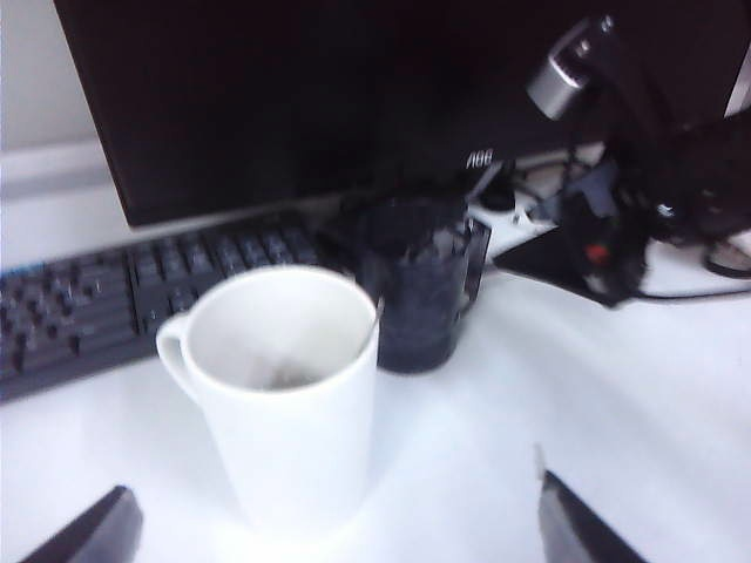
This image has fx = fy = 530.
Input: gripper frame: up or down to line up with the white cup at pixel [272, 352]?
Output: down
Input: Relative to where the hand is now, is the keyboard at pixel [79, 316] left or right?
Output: left
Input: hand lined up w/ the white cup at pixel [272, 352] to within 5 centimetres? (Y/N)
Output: N.
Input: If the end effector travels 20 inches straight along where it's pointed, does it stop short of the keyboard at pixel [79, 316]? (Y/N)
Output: N.
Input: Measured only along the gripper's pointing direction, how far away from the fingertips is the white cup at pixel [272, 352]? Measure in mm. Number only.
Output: 164
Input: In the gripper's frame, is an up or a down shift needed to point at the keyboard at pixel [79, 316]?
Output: down
